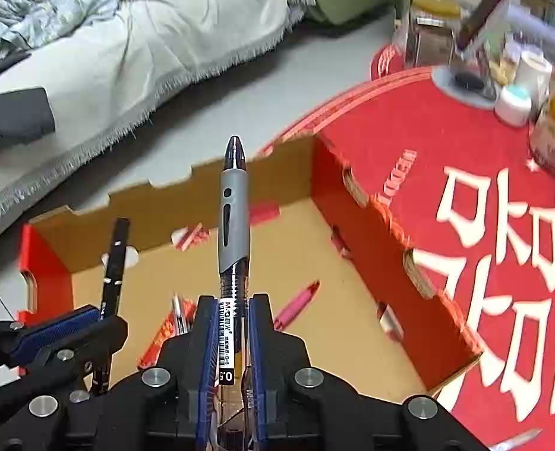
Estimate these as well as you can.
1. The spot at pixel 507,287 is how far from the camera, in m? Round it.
About 0.33m.
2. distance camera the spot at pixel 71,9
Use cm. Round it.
It's 79cm away.
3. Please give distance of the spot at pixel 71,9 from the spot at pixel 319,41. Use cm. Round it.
About 125cm apart.
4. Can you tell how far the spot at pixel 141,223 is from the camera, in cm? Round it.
Estimated at 34cm.
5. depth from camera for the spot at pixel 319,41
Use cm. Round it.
Looks like 170cm.
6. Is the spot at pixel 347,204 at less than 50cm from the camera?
Yes.
